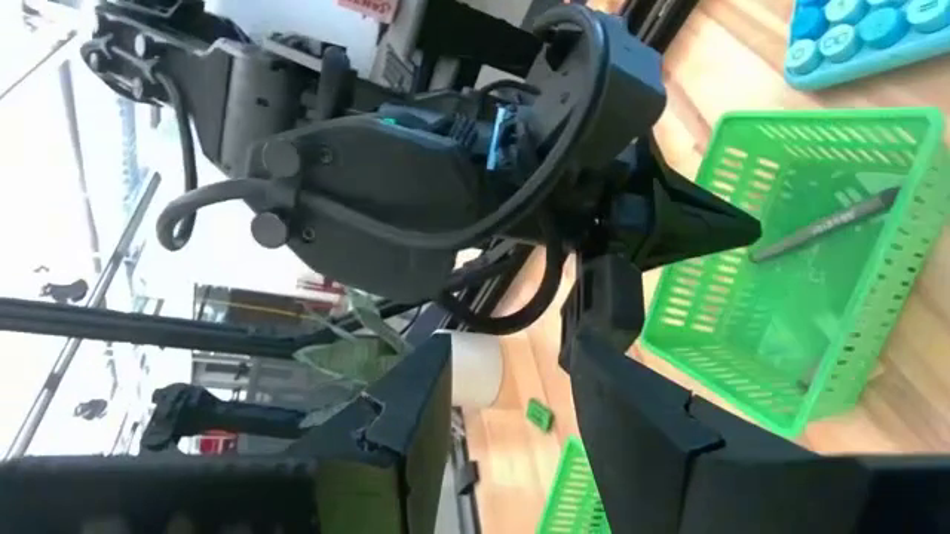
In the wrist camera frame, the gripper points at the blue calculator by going up.
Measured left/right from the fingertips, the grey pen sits 199 millimeters right.
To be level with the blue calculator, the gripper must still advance 184 millimeters.
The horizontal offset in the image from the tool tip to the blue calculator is 193 millimeters right.
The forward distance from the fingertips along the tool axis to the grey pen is 149 millimeters.
